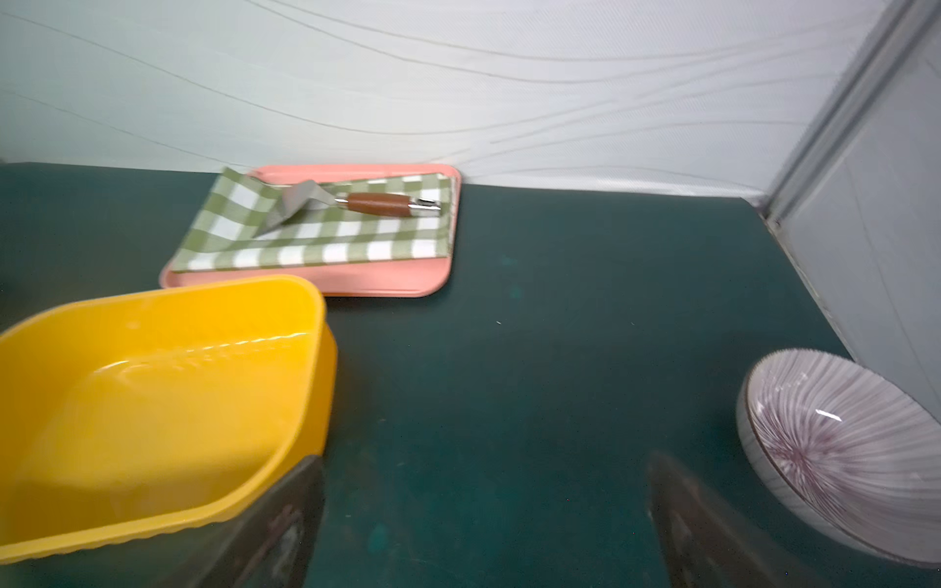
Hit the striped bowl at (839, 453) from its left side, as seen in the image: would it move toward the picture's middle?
no

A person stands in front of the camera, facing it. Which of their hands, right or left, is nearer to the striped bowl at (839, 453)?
left

